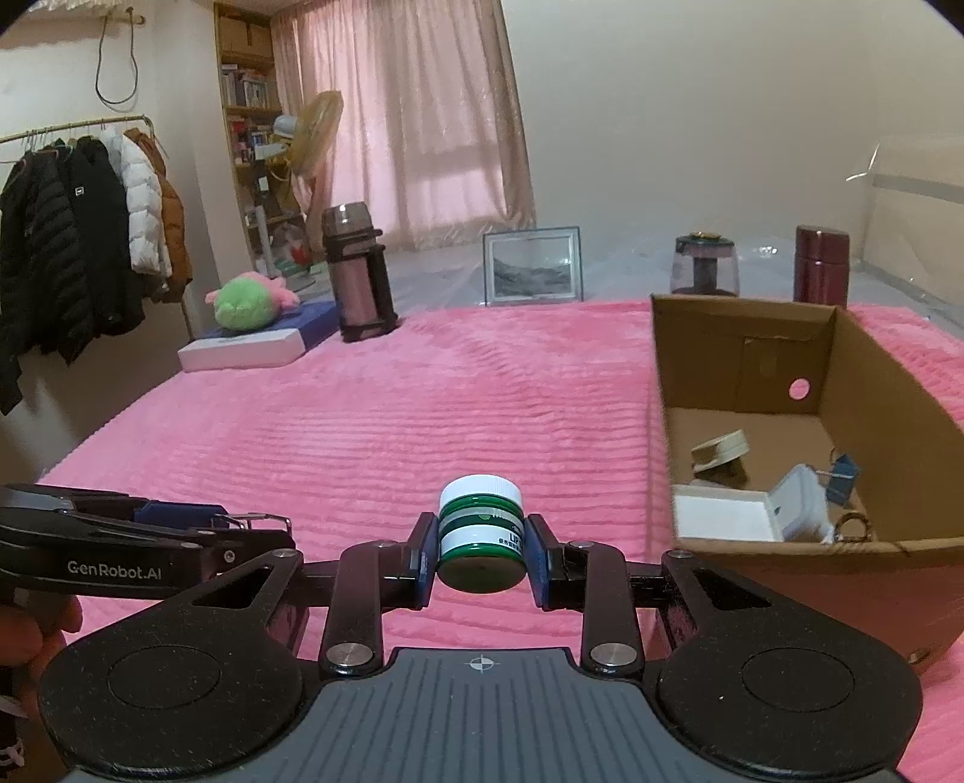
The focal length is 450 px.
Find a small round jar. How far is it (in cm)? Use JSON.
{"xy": [481, 530], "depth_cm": 13.0}
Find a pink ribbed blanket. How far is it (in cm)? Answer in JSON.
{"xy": [422, 409], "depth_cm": 57.4}
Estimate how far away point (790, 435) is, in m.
0.39
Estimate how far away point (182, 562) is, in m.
0.12
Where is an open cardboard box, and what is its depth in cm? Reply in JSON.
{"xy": [748, 325], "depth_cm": 38.9}
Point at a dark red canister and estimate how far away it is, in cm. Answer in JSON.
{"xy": [821, 264], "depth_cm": 58.5}
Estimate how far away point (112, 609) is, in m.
0.29
